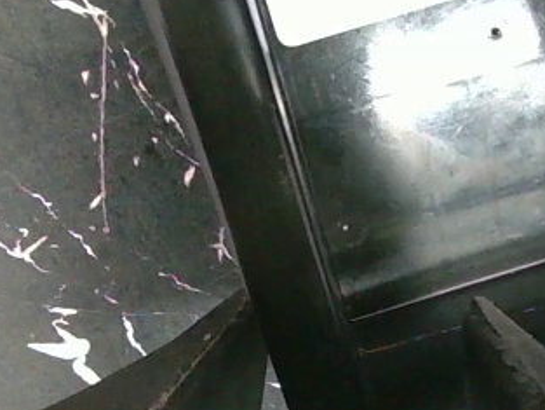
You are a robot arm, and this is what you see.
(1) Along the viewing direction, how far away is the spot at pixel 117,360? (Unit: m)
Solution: The spot at pixel 117,360 sits about 0.179 m away.
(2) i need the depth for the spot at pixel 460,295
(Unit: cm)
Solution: Roughly 17.4 cm.
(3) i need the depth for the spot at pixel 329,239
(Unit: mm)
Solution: Depth: 168 mm.
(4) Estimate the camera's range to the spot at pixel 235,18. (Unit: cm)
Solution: 8.7 cm.
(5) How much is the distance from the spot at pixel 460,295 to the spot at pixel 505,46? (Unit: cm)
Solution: Around 6.5 cm.
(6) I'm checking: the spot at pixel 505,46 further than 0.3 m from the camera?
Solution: no
